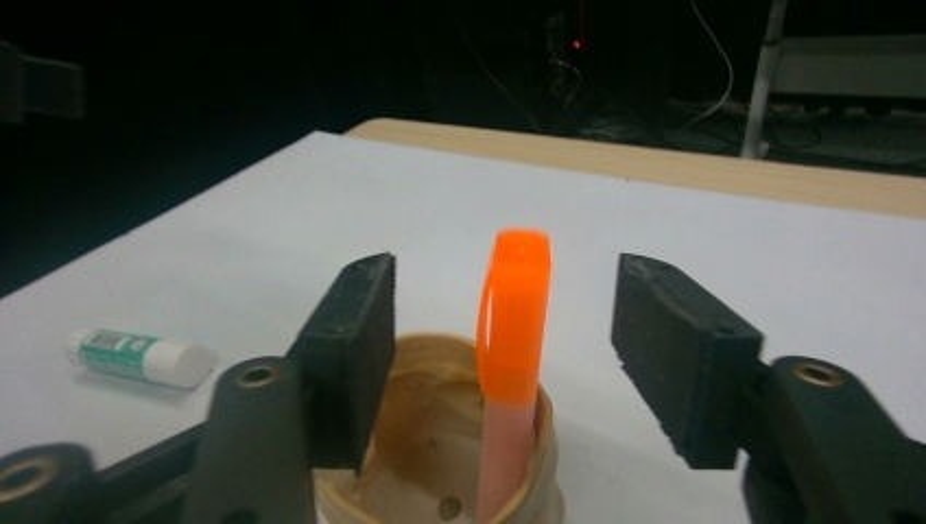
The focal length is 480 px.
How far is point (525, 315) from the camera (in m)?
0.11
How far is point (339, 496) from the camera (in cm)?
10.9
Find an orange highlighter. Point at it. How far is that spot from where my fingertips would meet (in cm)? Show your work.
Where the fingertips would meet: pixel (499, 288), depth ~ 11.2 cm
Orange highlighter: pixel (516, 291), depth ~ 11.1 cm
Ahead = object depth - fingertip depth = 11.1 - 11.2 = -0.1 cm
Right of the fingertips ~ 0.4 cm
Down from the fingertips ~ 0.1 cm
Distance = sqrt(ahead**2 + right**2 + down**2) = sqrt((-0.1)**2 + 0.4**2 + 0.1**2) = 0.4 cm
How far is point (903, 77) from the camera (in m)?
1.18
